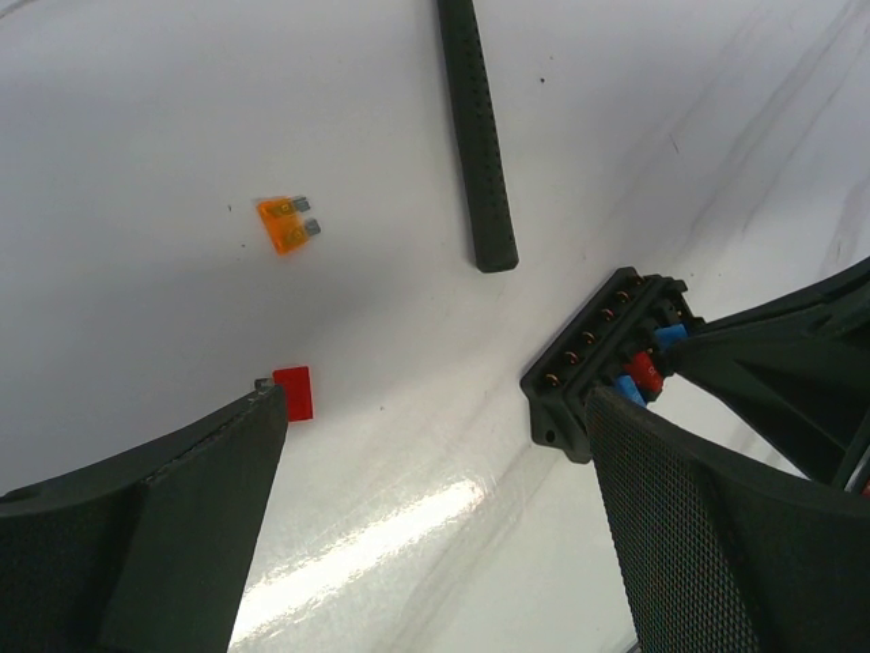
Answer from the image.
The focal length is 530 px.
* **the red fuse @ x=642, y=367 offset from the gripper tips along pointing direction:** 5.5 cm.
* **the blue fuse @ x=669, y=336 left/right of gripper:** Right.
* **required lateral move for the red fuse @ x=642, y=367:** Right.
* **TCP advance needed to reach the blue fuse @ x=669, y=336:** 6.7 cm.
